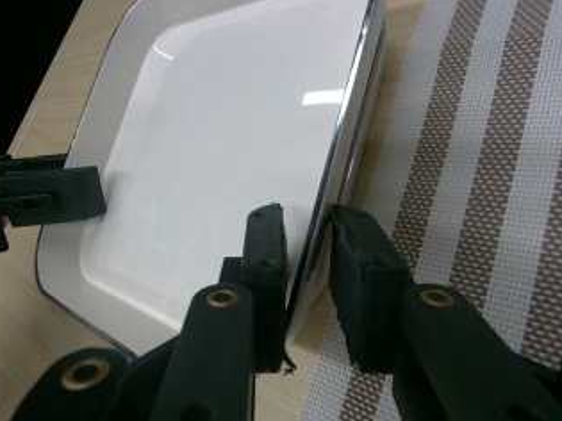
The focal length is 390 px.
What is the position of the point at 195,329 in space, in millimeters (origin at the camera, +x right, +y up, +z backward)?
(-14, -19, -61)

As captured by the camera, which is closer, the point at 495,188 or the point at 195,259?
the point at 495,188

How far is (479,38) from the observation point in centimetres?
15.1

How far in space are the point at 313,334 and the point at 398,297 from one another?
8.1cm

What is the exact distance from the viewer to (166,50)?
211mm

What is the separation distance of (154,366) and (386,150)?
126 millimetres

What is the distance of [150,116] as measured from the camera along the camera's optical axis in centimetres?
20.1

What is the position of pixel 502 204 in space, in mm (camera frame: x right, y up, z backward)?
(71, 2, -125)

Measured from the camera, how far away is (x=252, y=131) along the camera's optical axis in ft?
0.53

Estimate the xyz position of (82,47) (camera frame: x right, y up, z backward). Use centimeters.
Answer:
(-23.3, 19.2, -44.7)

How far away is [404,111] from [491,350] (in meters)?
0.12

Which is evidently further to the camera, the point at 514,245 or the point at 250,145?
the point at 250,145

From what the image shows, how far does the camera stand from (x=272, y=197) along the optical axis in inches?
5.38

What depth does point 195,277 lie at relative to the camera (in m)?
0.15

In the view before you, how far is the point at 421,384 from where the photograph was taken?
6.3 centimetres

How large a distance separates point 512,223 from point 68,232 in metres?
0.19

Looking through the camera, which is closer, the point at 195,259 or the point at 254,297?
the point at 254,297

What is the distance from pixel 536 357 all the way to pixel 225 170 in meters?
0.12

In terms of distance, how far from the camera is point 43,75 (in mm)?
553

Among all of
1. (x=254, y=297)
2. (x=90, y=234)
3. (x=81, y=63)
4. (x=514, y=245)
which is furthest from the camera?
(x=81, y=63)

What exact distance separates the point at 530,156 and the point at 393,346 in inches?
3.50

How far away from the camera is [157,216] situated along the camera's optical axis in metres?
0.18

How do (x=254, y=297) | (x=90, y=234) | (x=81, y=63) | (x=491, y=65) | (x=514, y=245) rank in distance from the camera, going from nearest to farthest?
(x=254, y=297)
(x=514, y=245)
(x=491, y=65)
(x=90, y=234)
(x=81, y=63)
